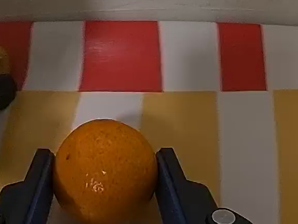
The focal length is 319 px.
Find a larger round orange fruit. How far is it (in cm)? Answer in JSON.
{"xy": [105, 170], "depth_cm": 9.6}
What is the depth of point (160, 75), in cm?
16.7
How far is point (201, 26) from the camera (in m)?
0.172
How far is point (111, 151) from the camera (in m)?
0.100
